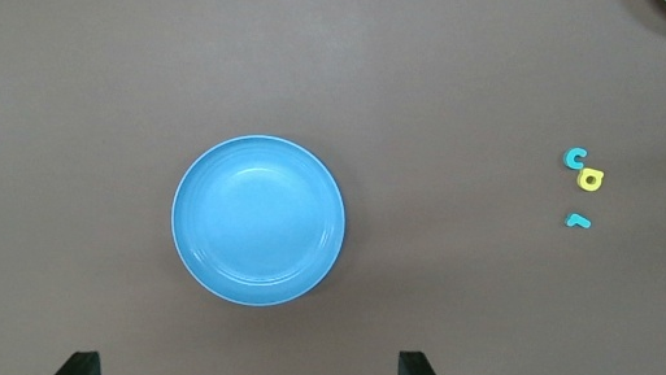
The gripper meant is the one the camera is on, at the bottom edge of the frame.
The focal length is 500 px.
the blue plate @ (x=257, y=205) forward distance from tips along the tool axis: 42.5 cm
